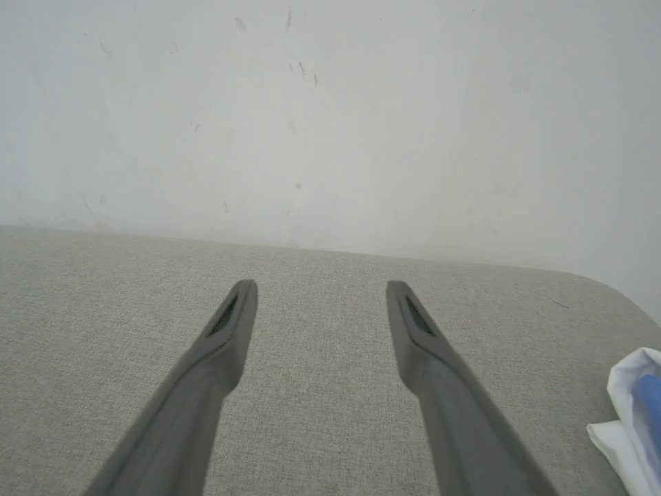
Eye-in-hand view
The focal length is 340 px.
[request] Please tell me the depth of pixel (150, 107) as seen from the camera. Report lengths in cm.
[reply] 49.2 centimeters
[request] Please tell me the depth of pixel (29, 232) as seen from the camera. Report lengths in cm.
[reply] 44.8 centimeters
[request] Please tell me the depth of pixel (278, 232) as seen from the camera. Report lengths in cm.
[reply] 58.8 centimeters
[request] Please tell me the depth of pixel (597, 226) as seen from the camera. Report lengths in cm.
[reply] 51.8 centimeters
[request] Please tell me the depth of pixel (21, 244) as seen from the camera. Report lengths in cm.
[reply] 41.3 centimeters
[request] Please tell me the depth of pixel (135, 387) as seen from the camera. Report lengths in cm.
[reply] 23.6 centimeters
